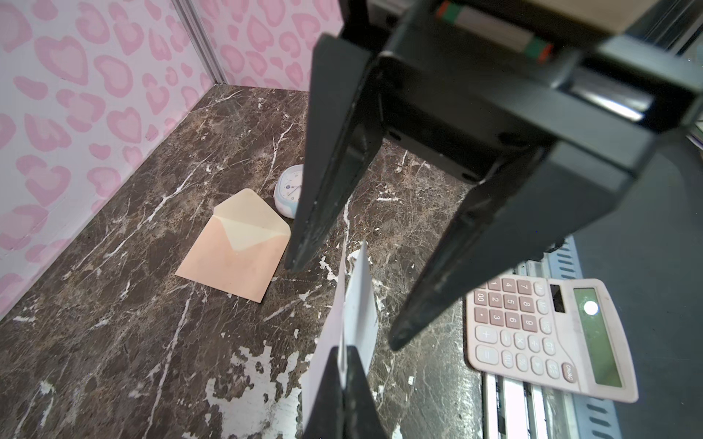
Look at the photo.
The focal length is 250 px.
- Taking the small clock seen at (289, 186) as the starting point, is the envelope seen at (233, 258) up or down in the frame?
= down
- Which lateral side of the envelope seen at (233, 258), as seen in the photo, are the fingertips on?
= right
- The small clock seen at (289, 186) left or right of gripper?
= left
